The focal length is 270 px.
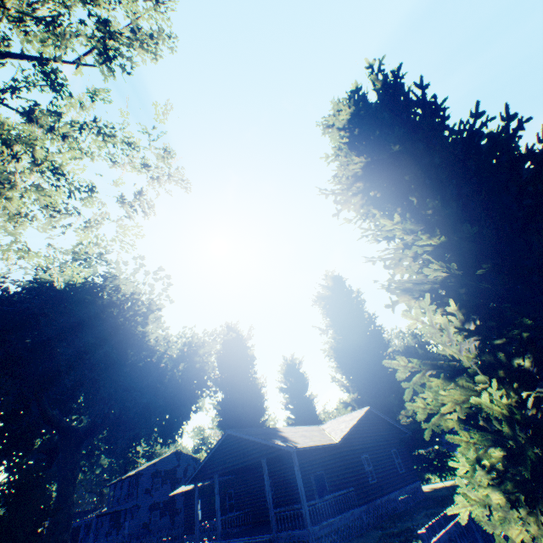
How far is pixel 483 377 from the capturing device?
520 cm

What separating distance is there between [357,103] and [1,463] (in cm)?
4309

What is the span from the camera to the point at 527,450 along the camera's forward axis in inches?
148

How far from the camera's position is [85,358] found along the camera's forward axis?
22.5 metres

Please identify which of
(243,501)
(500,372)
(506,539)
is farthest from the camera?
(243,501)

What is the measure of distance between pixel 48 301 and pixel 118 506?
90.1ft

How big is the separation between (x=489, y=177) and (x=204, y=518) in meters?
33.2

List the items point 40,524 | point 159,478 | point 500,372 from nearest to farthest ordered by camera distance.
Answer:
1. point 500,372
2. point 40,524
3. point 159,478

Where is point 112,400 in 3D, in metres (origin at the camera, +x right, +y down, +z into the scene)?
(-13.88, 11.29, 23.69)

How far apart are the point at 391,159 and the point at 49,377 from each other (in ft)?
98.8

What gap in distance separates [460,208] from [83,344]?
28.9 m

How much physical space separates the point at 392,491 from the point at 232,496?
13245mm

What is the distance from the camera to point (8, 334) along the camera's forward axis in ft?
79.7

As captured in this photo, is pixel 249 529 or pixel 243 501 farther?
pixel 243 501

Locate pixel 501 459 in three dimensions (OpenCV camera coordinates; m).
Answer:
(4.19, 3.43, 4.95)

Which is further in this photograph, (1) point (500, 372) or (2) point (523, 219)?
(2) point (523, 219)

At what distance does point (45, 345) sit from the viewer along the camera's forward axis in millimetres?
23328

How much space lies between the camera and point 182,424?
31.7 m

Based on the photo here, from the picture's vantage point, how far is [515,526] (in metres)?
4.73

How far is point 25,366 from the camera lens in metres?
23.9

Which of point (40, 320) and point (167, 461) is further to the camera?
point (167, 461)

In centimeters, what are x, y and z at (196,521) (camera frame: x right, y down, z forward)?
(-523, 1740, 1891)

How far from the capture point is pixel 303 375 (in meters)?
38.1
